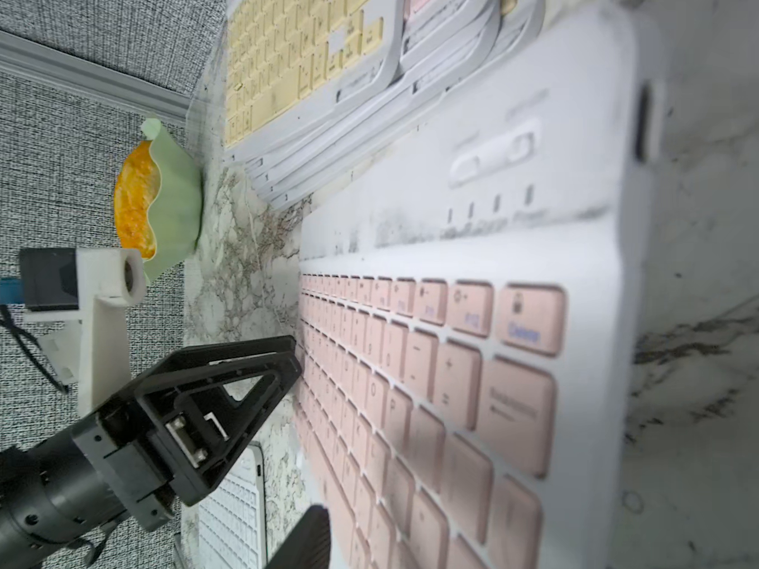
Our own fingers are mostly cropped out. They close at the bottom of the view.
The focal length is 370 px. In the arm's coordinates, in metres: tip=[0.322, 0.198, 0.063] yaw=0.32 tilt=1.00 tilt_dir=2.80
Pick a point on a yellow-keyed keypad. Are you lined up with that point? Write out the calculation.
Yellow-keyed keypad: at (298, 38)
Spot straight below the gripper: (415, 532)
Error right in the image ~ -0.121 m
Error up in the image ~ 0.208 m
Image right, in the arm's axes = (cos(yaw), sin(yaw)) = (cos(0.32), sin(0.32)) = (0.949, 0.315)
Image up, in the arm's axes = (-sin(yaw), cos(yaw)) = (-0.315, 0.949)
Move = error right * image right + error up * image up = -0.121 * (0.949, 0.315) + 0.208 * (-0.315, 0.949) = (-0.180, 0.159) m
New position = tip + move = (0.322, 0.198) + (-0.180, 0.159) = (0.142, 0.357) m
Length of the move = sqrt((-0.180)**2 + 0.159**2) = 0.240 m
Lined up (within 0.02 m)? 0.240 >= 0.02, so no
